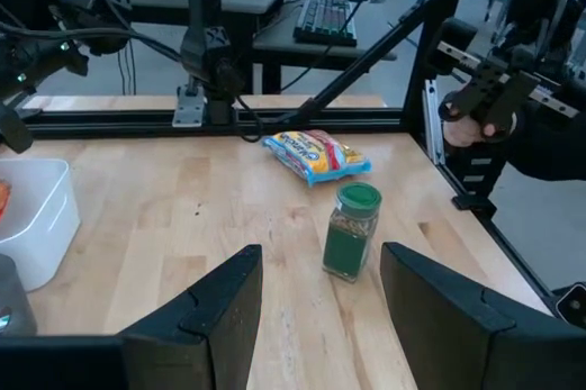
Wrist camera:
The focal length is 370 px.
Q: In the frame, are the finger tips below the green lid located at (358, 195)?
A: Yes.
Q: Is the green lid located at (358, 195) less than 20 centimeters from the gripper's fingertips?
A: no
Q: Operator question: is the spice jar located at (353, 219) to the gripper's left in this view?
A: no
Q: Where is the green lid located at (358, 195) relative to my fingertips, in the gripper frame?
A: In the end effector's own frame, reaching the green lid located at (358, 195) takes a move of 62 millimeters to the right, 72 millimeters down and 245 millimeters forward.
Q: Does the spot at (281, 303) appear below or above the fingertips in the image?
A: In the image, the spot at (281, 303) is below the fingertips.
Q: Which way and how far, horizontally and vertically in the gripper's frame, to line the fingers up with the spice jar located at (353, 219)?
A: Move 56 millimeters to the right and 93 millimeters down.
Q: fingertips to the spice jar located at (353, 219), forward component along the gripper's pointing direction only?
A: 231 millimeters more.
